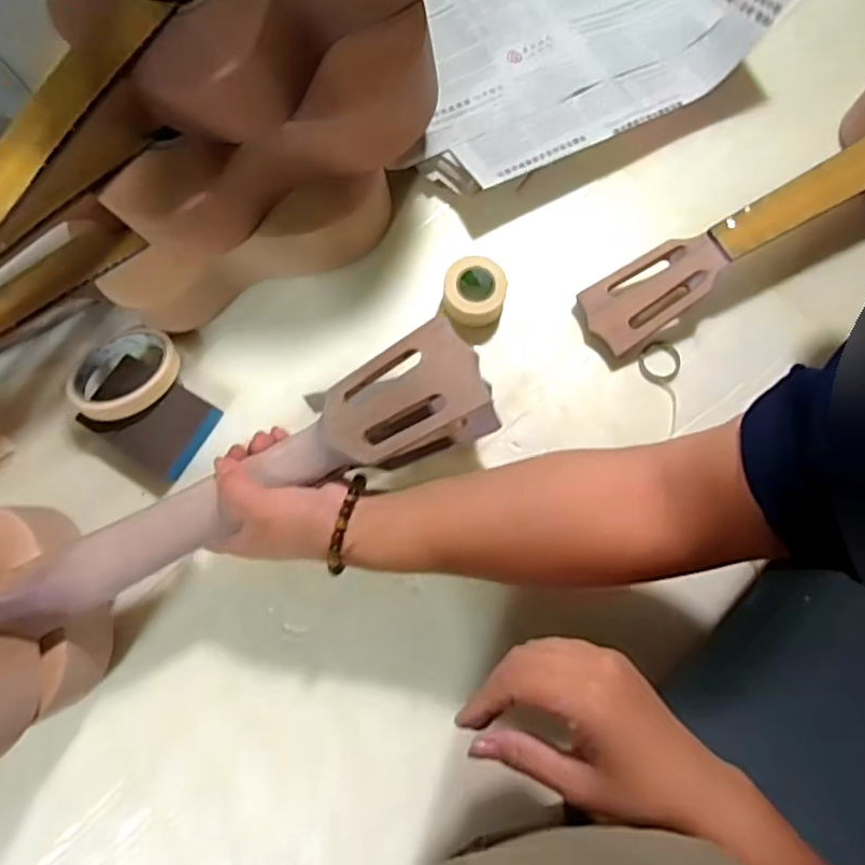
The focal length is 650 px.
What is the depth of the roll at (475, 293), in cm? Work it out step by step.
Edge pixels: (473, 256), (473, 331)
True span ~ 6.7 cm
Span in pixels = 331 - 256 = 75 px
Depth = focal length * true span / span in pixels = 650 * 6.7 / 75 = 58.1 cm
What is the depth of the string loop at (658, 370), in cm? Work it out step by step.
Edge pixels: (660, 341), (660, 386)
True span ~ 4.0 cm
Span in pixels = 386 - 341 = 45 px
Depth = focal length * true span / span in pixels = 650 * 4.0 / 45 = 57.8 cm
